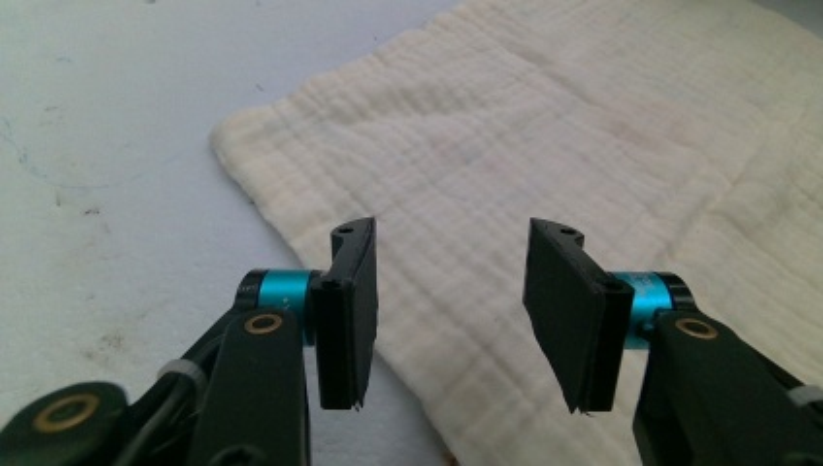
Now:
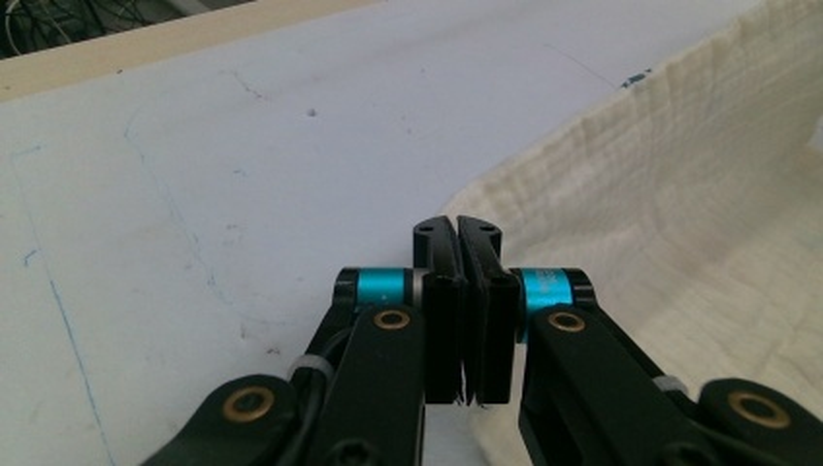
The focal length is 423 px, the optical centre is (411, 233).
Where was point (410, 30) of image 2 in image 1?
out of view
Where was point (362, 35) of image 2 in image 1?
out of view
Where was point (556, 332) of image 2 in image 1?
on the gripper
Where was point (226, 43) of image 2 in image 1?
out of view
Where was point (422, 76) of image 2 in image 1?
out of view
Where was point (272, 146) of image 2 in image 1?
[103, 32]
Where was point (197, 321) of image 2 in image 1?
[3, 197]
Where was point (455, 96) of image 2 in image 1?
out of view
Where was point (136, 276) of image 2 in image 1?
out of view
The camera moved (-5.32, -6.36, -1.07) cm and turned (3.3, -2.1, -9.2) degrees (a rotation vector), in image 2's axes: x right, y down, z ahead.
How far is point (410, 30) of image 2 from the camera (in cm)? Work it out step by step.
Same point in image 1: out of view, so can't triangulate
Estimated depth ≈ 31.8 cm
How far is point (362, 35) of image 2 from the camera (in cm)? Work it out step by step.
Same point in image 1: out of view, so can't triangulate
Estimated depth ≈ 30.7 cm
